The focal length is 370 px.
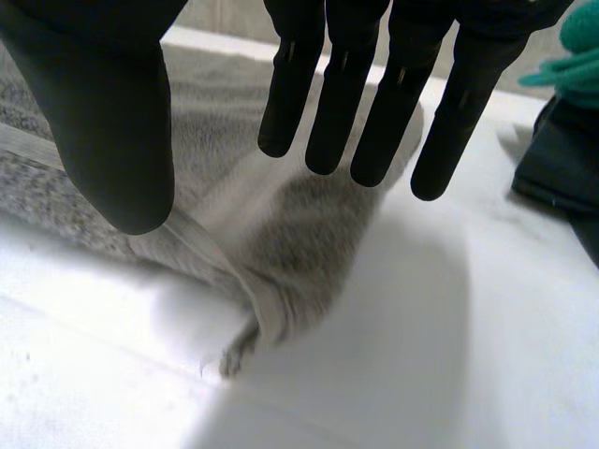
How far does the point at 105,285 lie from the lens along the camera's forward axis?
0.508 feet

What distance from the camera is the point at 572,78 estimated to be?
234mm

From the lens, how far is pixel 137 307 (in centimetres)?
14.9

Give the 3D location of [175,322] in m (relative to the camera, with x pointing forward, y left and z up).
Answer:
(0.145, 0.048, -0.040)

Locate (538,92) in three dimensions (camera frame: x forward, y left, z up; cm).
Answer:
(40.3, -26.8, 14.3)

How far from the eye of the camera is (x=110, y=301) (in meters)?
0.150

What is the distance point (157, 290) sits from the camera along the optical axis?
155 mm

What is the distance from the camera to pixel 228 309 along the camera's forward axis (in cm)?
15.2

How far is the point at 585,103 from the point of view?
227 mm

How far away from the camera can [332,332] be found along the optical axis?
148 millimetres

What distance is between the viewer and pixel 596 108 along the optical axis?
22.0 centimetres

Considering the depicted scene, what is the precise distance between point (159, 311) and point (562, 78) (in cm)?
28.1

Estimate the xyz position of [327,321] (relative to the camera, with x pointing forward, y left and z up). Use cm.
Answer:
(15.2, -1.3, -4.1)
